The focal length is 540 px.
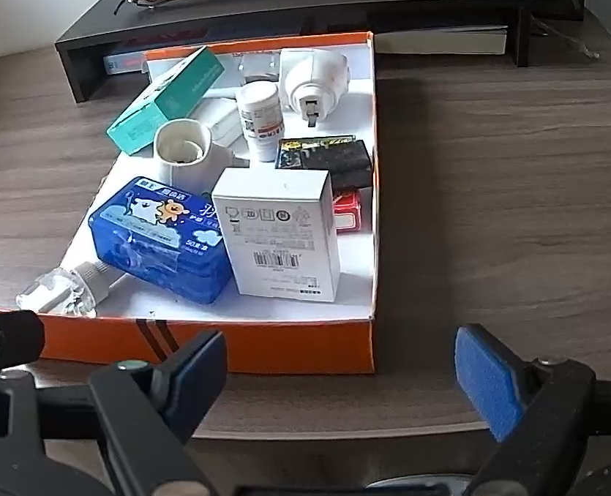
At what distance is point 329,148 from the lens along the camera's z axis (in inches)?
13.94

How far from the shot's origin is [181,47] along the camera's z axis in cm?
53.0

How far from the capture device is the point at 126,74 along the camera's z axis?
23.13 inches

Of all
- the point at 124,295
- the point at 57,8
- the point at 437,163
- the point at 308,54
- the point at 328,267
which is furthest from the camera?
the point at 57,8

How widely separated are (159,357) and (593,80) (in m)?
0.459

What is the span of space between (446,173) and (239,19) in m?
0.251

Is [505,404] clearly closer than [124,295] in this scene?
Yes

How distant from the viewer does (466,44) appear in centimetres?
50.6

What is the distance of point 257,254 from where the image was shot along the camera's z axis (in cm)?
29.7

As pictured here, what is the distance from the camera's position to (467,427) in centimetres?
24.3

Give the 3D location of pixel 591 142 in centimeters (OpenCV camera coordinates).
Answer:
(23.2, -8.3, 39.5)

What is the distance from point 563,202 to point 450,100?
0.518 feet

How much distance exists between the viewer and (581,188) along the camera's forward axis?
0.359m

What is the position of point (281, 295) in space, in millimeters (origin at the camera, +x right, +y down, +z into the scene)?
(-14, 28, 318)

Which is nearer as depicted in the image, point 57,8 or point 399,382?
point 399,382

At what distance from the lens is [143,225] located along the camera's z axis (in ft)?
1.029

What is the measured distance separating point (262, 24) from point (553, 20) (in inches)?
14.25

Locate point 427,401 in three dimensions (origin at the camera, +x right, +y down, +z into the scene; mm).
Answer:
(60, 78, 262)

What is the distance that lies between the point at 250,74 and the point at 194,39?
0.109 metres

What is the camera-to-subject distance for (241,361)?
0.277m

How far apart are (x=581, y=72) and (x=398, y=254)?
316mm

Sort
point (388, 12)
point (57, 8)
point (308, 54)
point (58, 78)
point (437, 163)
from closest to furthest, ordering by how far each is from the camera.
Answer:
point (437, 163) < point (308, 54) < point (388, 12) < point (58, 78) < point (57, 8)

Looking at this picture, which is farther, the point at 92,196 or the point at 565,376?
the point at 92,196
